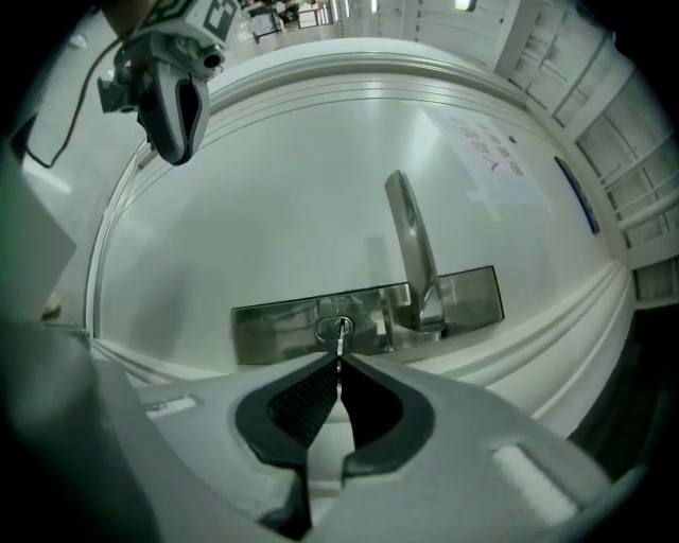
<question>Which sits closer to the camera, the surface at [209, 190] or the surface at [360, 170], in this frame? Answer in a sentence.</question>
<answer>The surface at [360, 170] is nearer the lens.</answer>
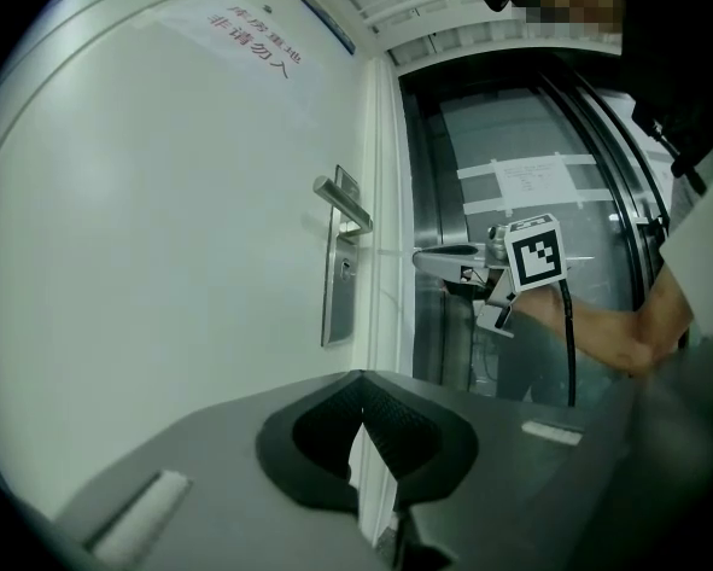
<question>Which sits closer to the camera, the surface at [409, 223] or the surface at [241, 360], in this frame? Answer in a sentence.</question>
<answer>The surface at [241, 360] is nearer the lens.</answer>
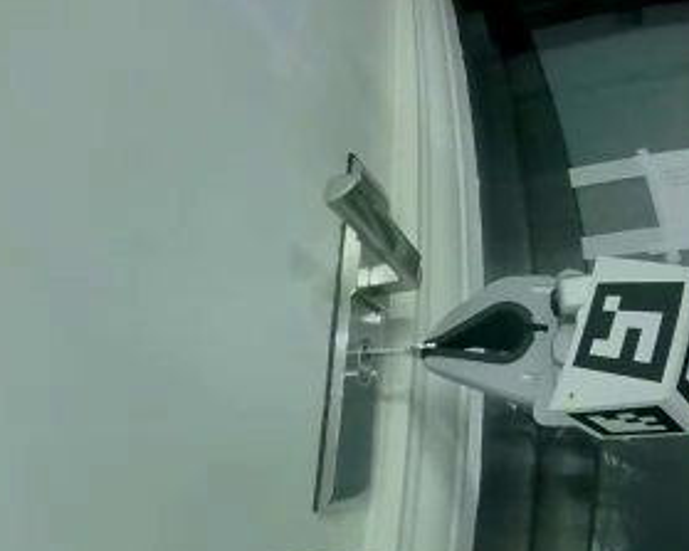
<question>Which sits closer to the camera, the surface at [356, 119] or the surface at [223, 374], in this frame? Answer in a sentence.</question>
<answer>The surface at [223, 374] is nearer the lens.</answer>
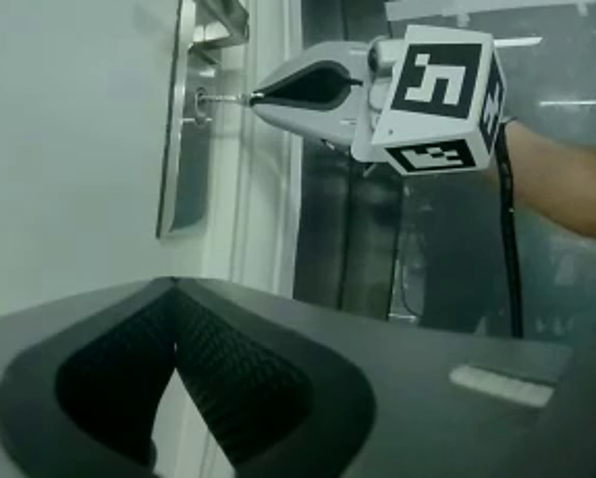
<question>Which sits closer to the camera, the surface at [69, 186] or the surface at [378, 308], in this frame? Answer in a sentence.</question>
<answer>The surface at [69, 186] is nearer the lens.</answer>
